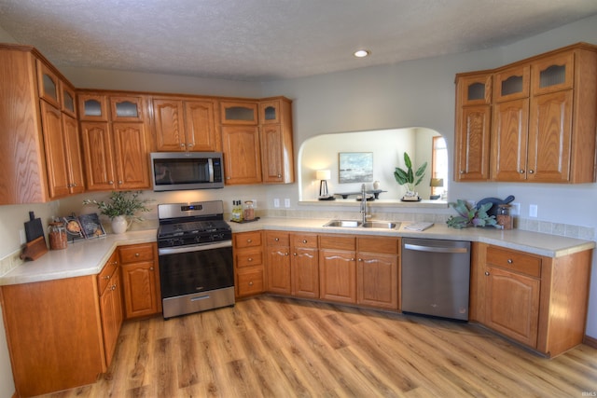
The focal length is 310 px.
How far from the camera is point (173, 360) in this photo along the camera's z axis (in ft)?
8.29

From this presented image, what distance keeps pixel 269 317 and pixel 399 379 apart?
4.68 feet

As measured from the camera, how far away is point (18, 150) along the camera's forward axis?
2.03 m

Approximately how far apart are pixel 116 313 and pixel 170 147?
172 centimetres

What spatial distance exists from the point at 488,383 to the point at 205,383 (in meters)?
1.99

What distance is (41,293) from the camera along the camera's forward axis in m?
2.12

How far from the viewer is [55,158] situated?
235cm

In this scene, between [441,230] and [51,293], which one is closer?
[51,293]

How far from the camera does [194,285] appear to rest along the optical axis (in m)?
3.27

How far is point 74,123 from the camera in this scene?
9.51 ft

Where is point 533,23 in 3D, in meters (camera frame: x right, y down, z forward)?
(1.92, -1.43, 2.53)

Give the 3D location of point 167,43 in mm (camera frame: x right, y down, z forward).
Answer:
(-1145, -1360, 2707)

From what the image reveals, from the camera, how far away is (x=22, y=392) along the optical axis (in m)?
2.14

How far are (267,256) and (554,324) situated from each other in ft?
8.71

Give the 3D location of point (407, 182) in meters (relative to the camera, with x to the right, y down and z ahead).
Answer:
(2.41, -0.37, 6.86)

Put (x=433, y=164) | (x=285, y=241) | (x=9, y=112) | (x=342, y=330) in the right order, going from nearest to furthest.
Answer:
1. (x=9, y=112)
2. (x=342, y=330)
3. (x=285, y=241)
4. (x=433, y=164)

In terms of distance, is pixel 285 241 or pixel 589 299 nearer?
pixel 589 299

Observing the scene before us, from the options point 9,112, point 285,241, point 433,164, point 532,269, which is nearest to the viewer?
point 9,112

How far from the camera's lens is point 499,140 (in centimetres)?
279

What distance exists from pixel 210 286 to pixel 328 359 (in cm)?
150

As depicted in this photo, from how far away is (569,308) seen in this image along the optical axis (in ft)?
7.98

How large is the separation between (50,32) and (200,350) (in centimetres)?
284

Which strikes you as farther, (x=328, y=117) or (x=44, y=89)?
(x=328, y=117)
